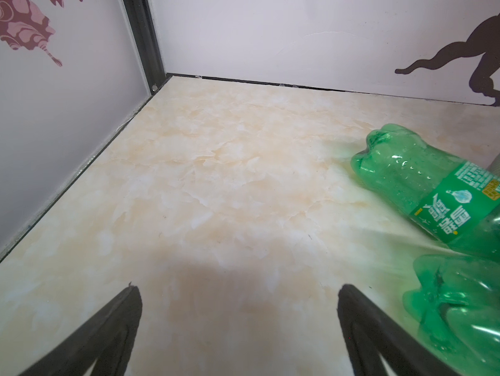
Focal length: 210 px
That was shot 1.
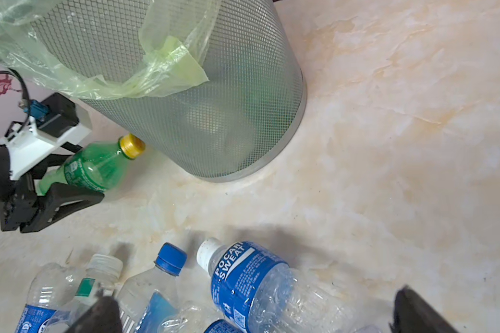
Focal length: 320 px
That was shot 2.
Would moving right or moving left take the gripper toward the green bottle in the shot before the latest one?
right
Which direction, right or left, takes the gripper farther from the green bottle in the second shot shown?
right
